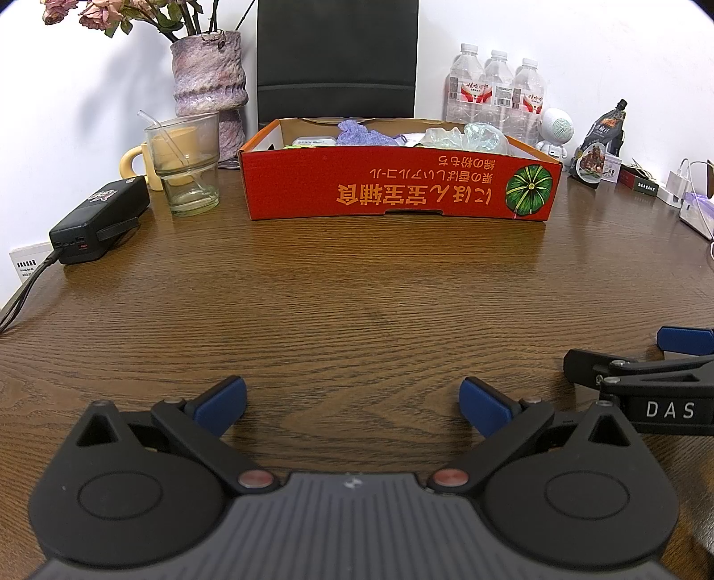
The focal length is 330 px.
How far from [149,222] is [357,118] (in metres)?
0.324

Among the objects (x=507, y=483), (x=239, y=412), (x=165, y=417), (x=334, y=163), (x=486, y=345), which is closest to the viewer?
(x=507, y=483)

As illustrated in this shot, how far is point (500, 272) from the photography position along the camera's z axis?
0.240m

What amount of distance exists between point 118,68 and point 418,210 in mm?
708

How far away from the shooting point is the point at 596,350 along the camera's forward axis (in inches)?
6.85

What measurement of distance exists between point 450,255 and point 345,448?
17.8 cm

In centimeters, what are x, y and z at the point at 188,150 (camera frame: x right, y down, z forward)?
(-16.9, -15.3, 28.3)

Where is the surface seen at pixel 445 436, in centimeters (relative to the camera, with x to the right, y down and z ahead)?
(4.0, 6.0, 13.6)

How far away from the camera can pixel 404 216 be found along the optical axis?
0.313m

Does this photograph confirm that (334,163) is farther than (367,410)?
Yes

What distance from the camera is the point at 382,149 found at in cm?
26.7

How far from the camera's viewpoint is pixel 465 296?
21.7cm

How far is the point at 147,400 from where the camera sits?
144 millimetres

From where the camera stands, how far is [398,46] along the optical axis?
401 mm

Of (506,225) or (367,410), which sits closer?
(367,410)

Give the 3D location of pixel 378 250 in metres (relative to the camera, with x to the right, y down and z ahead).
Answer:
(0.018, -0.039, 0.261)

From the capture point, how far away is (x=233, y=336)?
184 mm

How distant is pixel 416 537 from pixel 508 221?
338 millimetres

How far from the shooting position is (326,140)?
1.335ft

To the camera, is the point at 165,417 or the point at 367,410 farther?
the point at 367,410

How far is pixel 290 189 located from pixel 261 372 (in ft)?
0.602

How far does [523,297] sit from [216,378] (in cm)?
20.4

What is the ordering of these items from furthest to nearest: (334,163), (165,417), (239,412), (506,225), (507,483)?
1. (506,225)
2. (334,163)
3. (239,412)
4. (165,417)
5. (507,483)
